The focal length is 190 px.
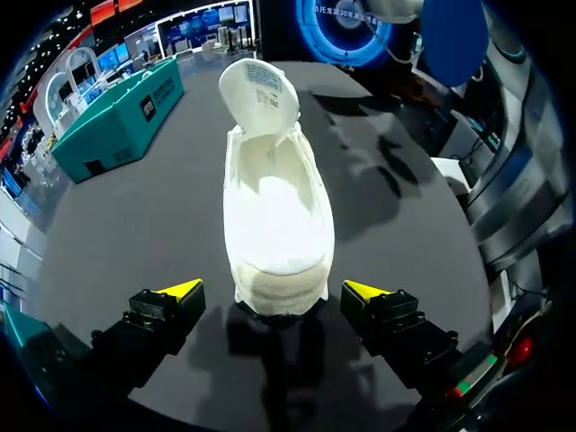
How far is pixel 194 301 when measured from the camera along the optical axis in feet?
0.313

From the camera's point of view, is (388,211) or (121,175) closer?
(388,211)

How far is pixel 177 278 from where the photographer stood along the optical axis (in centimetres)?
19.1

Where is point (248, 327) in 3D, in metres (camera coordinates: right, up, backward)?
(-0.032, -0.114, -0.166)

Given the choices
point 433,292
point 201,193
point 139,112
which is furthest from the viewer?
point 139,112

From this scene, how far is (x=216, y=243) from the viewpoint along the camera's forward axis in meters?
0.215

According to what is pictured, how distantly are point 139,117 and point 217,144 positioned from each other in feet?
0.662

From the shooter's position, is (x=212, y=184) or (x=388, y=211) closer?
(x=388, y=211)

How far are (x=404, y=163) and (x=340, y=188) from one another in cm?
16.0

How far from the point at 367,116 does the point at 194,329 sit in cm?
51.0

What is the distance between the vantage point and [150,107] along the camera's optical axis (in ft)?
1.034

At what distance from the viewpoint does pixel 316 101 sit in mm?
406

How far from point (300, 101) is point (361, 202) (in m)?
0.314

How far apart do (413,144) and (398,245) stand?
0.268 metres

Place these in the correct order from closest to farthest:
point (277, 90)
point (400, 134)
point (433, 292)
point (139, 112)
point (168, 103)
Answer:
1. point (277, 90)
2. point (433, 292)
3. point (139, 112)
4. point (400, 134)
5. point (168, 103)

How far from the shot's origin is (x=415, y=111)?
6.956 ft

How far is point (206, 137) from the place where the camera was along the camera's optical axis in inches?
12.96

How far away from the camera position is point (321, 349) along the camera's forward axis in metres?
0.152

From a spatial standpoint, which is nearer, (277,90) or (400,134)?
(277,90)

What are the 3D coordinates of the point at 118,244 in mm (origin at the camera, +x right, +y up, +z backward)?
(-248, -46, -210)

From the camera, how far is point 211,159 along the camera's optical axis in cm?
29.2

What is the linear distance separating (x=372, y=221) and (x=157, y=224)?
29.3cm

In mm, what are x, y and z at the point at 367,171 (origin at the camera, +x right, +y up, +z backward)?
(138, 68, -275)
